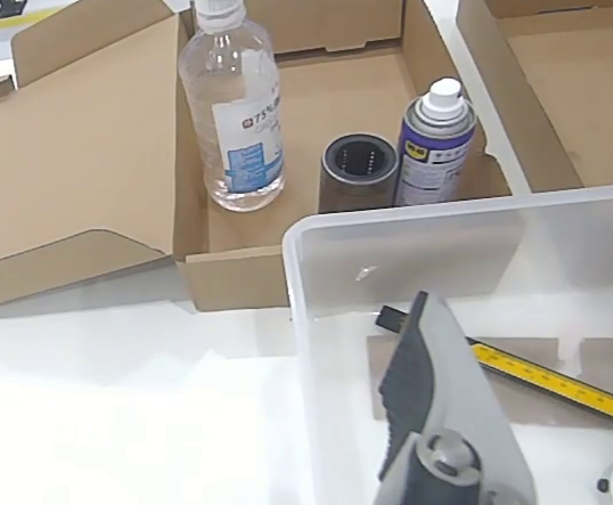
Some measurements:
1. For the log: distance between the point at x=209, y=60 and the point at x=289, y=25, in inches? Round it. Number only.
9
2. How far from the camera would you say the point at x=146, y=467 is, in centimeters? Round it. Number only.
34
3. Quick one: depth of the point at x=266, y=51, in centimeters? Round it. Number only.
37
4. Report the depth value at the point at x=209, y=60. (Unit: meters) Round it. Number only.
0.36
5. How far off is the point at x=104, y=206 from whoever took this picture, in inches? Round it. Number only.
16
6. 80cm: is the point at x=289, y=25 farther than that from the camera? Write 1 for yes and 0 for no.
0
